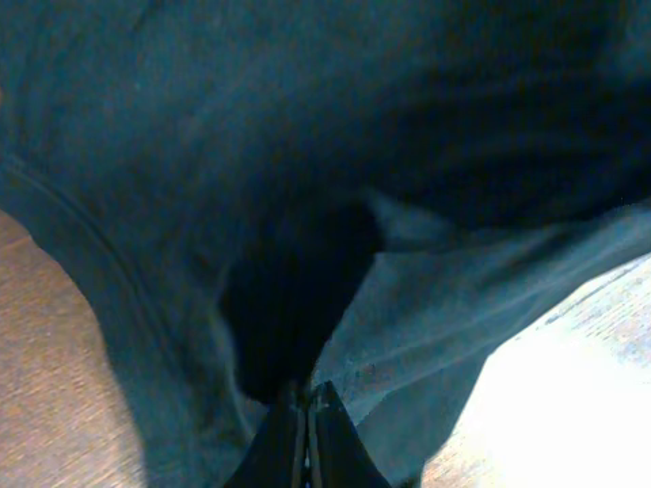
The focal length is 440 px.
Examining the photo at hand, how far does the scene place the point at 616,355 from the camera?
0.864 ft

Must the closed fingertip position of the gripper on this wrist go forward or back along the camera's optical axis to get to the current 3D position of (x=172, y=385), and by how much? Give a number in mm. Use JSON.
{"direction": "forward", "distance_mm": 102}

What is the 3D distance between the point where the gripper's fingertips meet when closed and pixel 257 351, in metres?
0.11

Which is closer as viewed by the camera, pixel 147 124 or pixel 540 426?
pixel 147 124

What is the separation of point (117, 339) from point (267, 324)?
6.6 centimetres

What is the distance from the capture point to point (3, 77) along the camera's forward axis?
0.17m

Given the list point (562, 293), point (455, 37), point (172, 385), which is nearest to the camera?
point (172, 385)

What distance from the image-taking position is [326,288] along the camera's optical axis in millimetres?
210

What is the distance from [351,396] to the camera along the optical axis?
0.21 m

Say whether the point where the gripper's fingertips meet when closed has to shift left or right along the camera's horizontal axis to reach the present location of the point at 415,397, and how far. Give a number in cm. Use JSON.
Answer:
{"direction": "right", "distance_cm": 5.0}

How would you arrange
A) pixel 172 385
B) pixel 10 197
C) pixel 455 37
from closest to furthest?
pixel 10 197 < pixel 172 385 < pixel 455 37

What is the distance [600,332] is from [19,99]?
1.039 feet

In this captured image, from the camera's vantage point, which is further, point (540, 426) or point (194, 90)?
point (540, 426)

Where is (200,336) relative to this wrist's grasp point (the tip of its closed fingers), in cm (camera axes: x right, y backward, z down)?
(-5.3, -10.4, 0.8)

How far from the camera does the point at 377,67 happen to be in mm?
217

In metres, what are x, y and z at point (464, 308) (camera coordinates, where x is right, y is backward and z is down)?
(0.066, -0.213, 0.031)

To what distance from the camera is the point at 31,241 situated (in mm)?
176

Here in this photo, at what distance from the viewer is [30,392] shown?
178 mm

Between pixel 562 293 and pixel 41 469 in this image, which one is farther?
pixel 562 293

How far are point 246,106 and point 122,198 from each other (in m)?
0.07

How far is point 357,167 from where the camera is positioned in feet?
0.71

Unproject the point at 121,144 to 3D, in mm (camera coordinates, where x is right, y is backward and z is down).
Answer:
(-90, -191, -44)

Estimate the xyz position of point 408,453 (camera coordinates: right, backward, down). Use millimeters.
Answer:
(43, -227, 108)

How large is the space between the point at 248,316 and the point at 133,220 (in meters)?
0.07

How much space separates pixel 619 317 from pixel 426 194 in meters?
0.15

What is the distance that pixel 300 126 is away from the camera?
210 mm

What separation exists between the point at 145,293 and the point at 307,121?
4.31 inches
